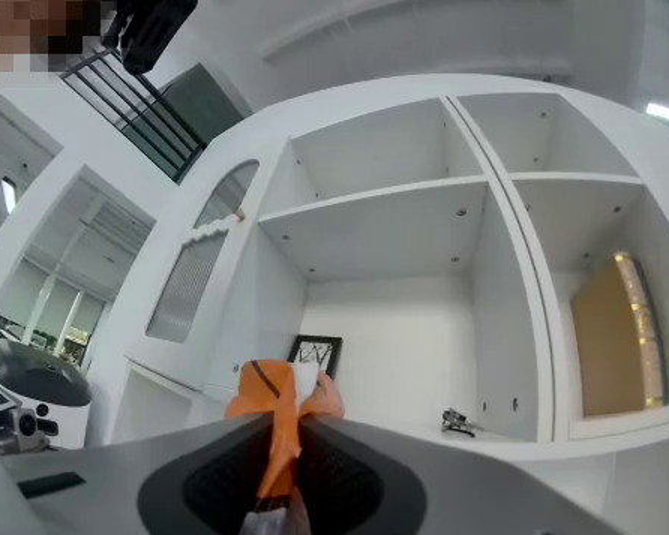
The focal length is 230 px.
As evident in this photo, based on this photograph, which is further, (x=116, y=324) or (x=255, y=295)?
(x=116, y=324)

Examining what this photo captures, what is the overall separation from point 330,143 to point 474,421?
67.6 cm

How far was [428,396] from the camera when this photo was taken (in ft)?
1.188

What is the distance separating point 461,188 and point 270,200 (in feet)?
1.138

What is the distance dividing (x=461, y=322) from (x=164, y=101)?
9.985ft

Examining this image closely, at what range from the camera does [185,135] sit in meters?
2.007

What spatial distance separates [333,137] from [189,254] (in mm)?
455

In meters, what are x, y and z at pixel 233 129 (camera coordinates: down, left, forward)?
(-1.503, 1.012, 2.088)

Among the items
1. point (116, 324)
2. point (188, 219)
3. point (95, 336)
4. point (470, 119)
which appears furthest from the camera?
point (95, 336)

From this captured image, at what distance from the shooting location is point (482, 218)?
33.2 centimetres

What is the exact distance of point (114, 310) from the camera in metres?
1.061

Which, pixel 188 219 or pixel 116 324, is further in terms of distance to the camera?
pixel 116 324

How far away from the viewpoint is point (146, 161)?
4.692 feet

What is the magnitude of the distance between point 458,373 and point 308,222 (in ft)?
1.254

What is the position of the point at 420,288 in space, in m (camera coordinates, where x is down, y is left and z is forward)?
(0.042, -0.184, 0.477)

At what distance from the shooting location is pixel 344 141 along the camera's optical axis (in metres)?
0.559

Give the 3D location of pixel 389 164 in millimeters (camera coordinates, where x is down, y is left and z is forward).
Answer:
(-278, -151, 596)

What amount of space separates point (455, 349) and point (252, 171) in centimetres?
60.2

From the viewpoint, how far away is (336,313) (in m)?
0.510

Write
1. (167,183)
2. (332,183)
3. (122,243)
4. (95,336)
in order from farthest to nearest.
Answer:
(95,336)
(122,243)
(167,183)
(332,183)

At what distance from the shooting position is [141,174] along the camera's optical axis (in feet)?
4.573

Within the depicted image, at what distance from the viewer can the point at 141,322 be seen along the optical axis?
368 mm

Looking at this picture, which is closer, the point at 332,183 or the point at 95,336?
the point at 332,183
